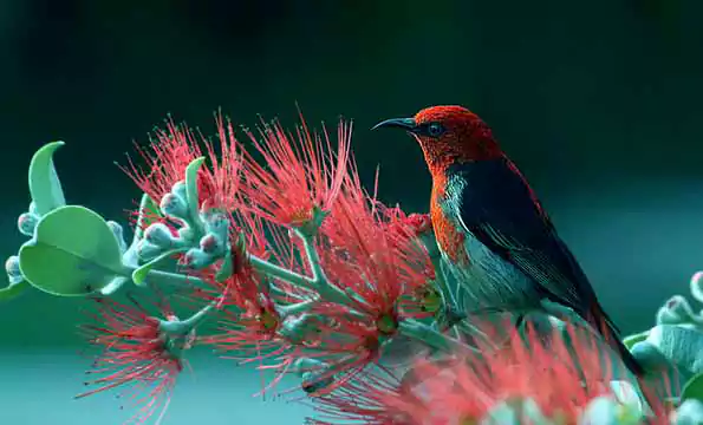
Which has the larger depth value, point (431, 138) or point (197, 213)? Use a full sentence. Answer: Between point (431, 138) and point (197, 213), the more distant from the lens is point (431, 138).
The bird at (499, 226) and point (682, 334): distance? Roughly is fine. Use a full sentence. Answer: The straight-line distance between the bird at (499, 226) and point (682, 334) is 11 cm.
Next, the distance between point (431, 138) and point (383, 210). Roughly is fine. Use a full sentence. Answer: distance from point (431, 138) to point (383, 210) is roughly 6 cm
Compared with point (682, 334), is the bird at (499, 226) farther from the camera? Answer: yes
